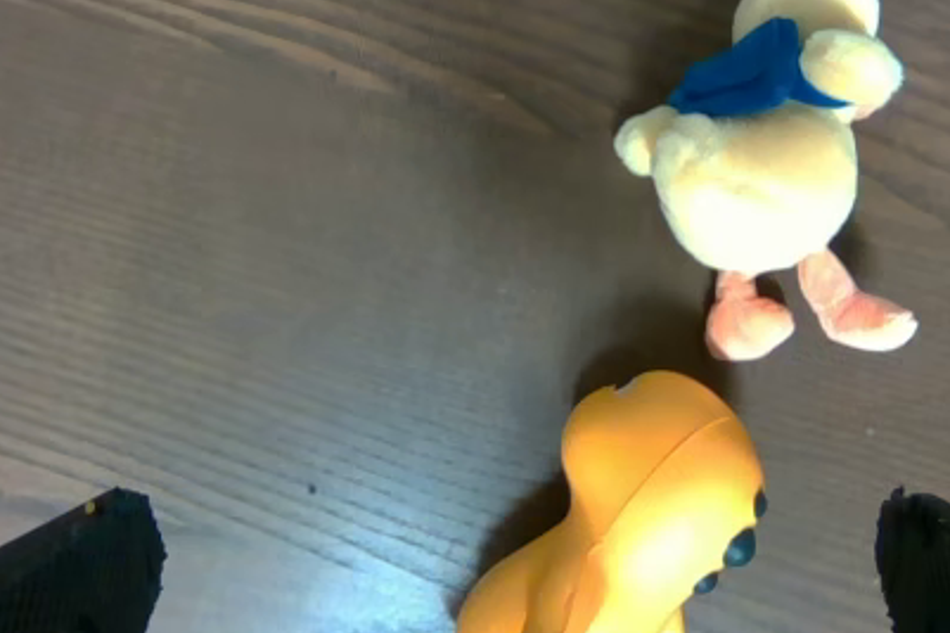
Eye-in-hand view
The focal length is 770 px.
How far does the soft toy at [745, 150] sit from the gripper fingertips? Measure in cm. Leave out the unit. 17.8
